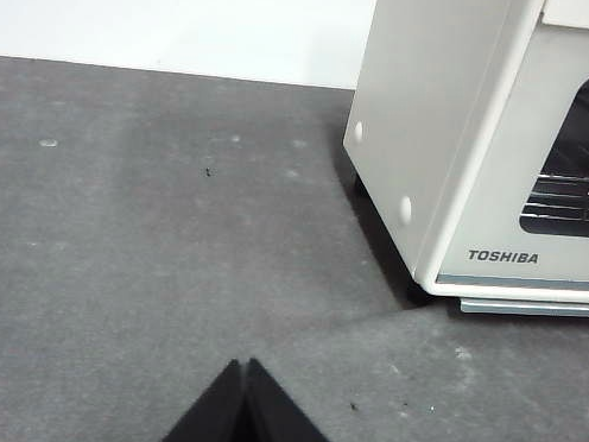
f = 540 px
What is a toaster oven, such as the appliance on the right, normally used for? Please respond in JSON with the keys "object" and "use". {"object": "toaster oven", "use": "toasting, baking and reheating food"}
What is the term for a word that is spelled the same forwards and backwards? A palindrome
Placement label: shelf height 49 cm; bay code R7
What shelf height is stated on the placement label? 49 cm
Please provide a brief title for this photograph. Appliance Beside an Empty Grey Surface
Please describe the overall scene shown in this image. A pale-coloured appliance with a dark window stands at the right on a worn grey surface marked with specks and light blotches. A white area lies along the back, and a dark pointed shape protrudes from the bottom edge. The rest of the surface is largely empty.
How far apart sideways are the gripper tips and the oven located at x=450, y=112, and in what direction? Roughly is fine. right 10 cm
